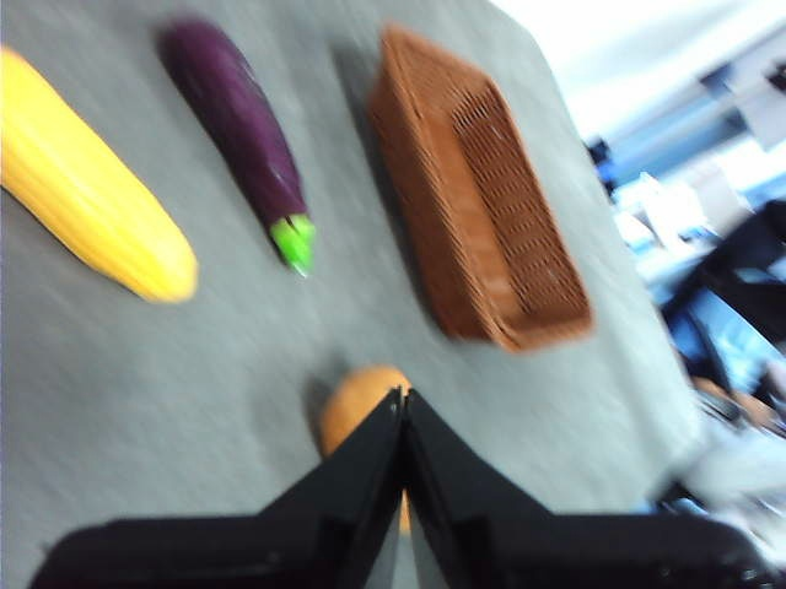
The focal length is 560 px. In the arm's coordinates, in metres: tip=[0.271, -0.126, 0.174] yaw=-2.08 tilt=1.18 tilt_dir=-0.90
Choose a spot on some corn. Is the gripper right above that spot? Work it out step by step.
Corn: at (86, 198)
Where the gripper would land: (126, 545)
Offset right in the picture ~ -0.071 m
Offset up in the picture ~ 0.119 m
Picture right, in the arm's axes = (cos(yaw), sin(yaw)) = (cos(-2.08), sin(-2.08)) = (-0.487, -0.873)
Picture up, in the arm's axes = (-sin(yaw), cos(yaw)) = (0.873, -0.487)
Move = offset right * picture right + offset up * picture up = -0.071 * (-0.487, -0.873) + 0.119 * (0.873, -0.487) = (0.138, 0.004) m
Target = tip + move = (0.271, -0.126) + (0.138, 0.004) = (0.409, -0.122) m
Length of the move = sqrt(0.138**2 + 0.004**2) = 0.138 m
Lined up (within 0.02 m)? 0.138 >= 0.02, so no
